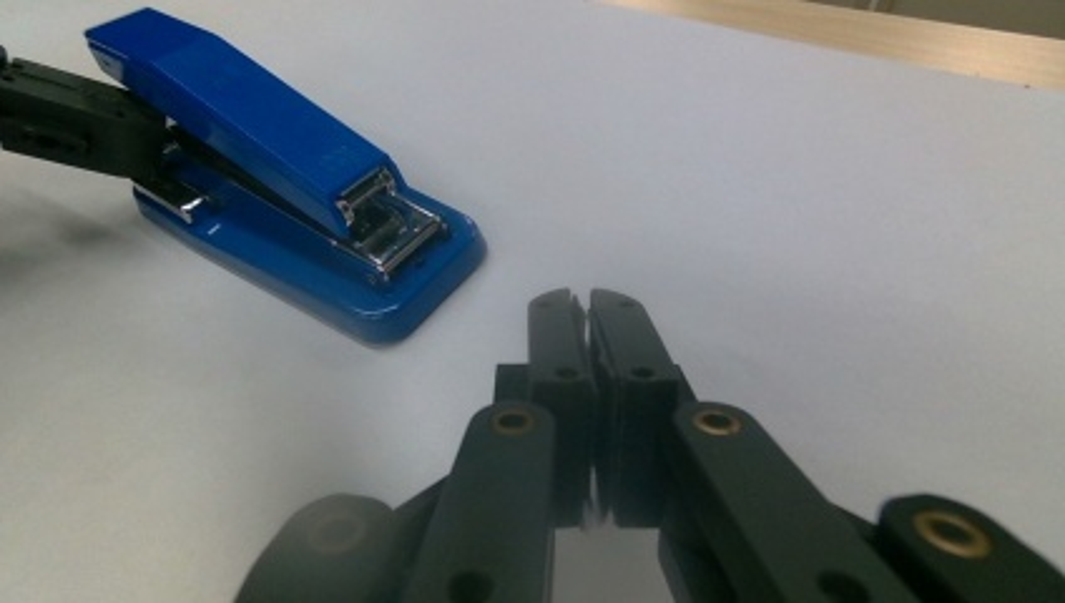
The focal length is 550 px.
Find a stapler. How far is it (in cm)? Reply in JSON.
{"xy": [264, 182], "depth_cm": 15.4}
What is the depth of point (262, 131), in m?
0.147
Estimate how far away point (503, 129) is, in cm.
21.9
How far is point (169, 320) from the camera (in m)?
0.164
